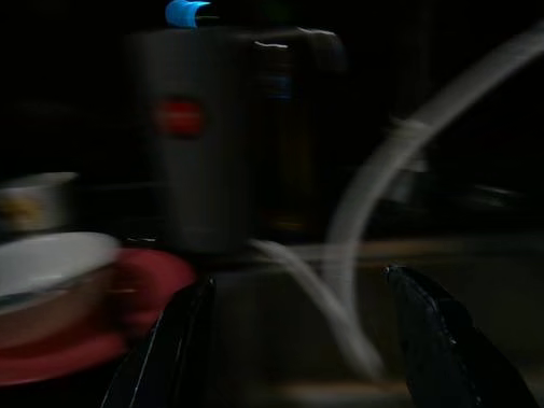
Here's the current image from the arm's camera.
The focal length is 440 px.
### Guess how far pixel [129, 256] is from the lens.
15.3 in

### What distance separates pixel [195, 85] from the camera?
16.8 in

### Please tell me the depth of pixel [133, 392] as seen from the camera.
2.7 in

### Given pixel [69, 235] and pixel [442, 345], return the one closer to the camera.
pixel [442, 345]

### Which object, pixel [57, 250] or pixel [194, 324], has more distance to the camera?
pixel [57, 250]

### Determine the distance from pixel [133, 392] to pixel [69, 235].
16.5 in

